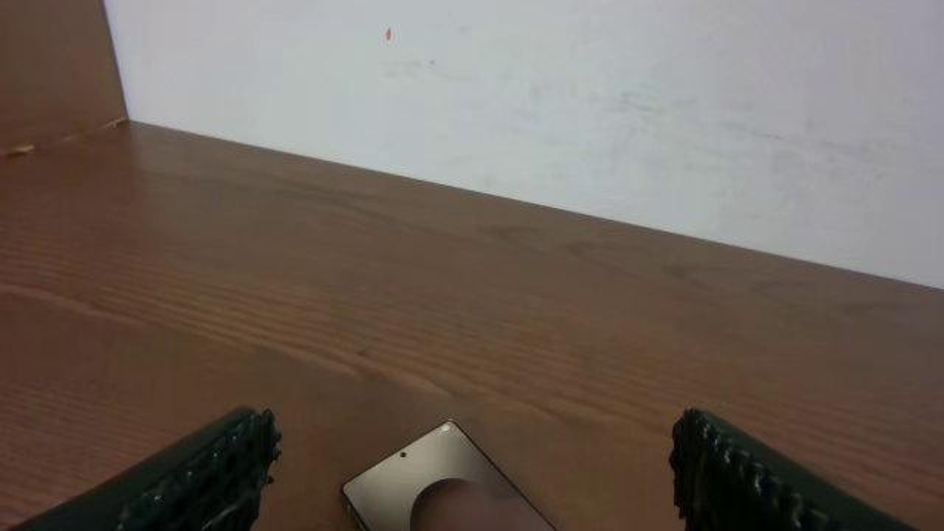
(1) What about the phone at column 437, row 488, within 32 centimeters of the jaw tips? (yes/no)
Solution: yes
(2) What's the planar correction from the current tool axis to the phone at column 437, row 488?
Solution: left by 2.0 centimeters; down by 14.3 centimeters
